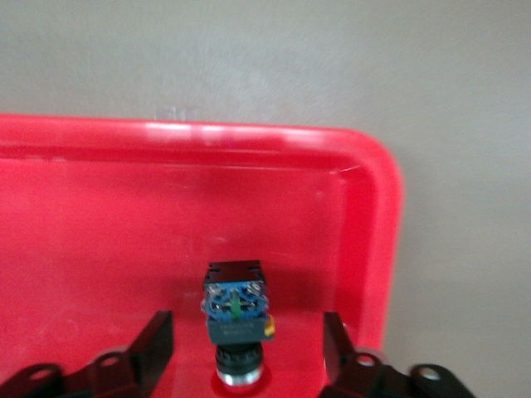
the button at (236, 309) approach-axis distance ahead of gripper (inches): 0.4
